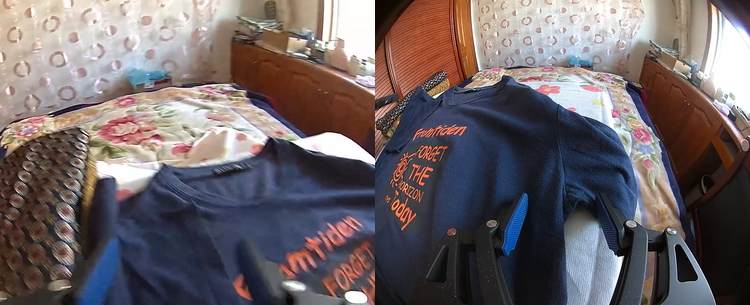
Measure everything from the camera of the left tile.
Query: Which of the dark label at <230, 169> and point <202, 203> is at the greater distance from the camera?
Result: It would be the dark label at <230, 169>.
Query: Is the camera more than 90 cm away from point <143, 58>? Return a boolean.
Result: true
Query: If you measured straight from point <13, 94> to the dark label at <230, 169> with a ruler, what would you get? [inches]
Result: ~76.6 in
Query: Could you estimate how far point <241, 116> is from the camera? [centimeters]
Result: It's 108.7 cm away.
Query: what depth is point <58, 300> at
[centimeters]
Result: Maybe 5.5 cm.
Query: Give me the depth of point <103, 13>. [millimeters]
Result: Depth: 1488 mm.
